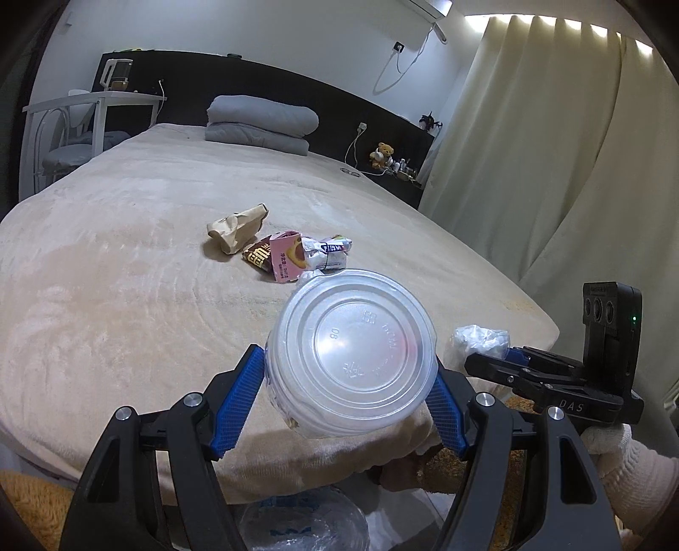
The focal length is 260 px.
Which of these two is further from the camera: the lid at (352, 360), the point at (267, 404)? The point at (267, 404) is further away.
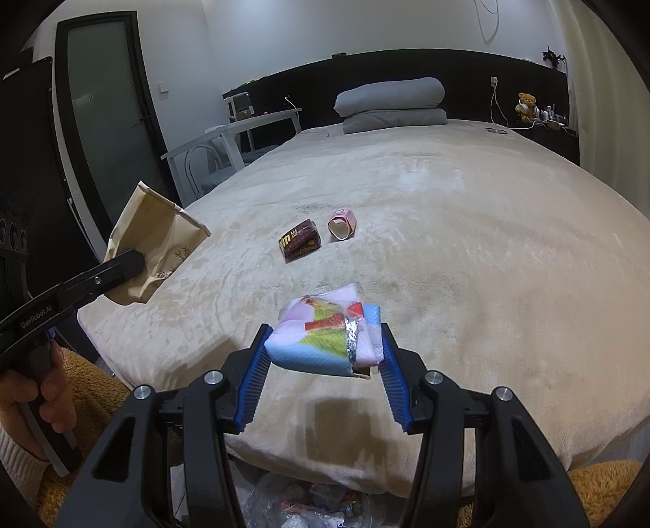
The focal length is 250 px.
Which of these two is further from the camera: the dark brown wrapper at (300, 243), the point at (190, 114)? The point at (190, 114) is further away.
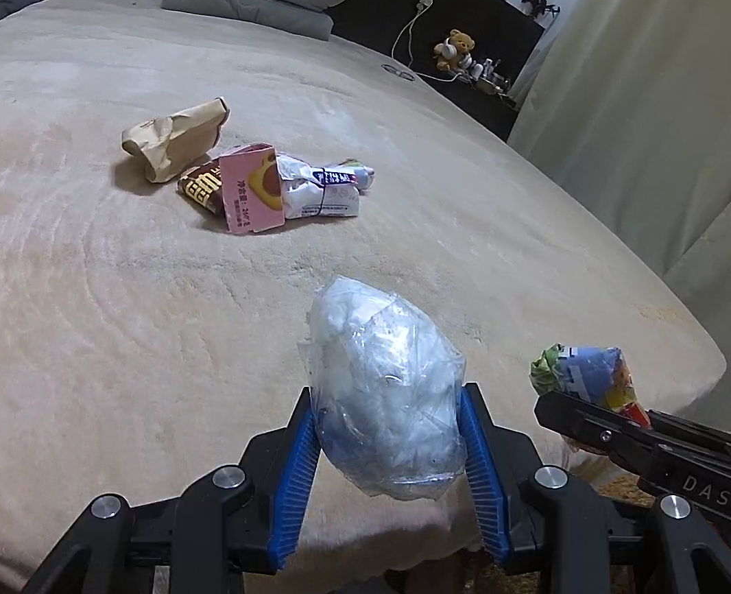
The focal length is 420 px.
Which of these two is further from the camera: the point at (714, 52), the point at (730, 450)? The point at (714, 52) is further away.
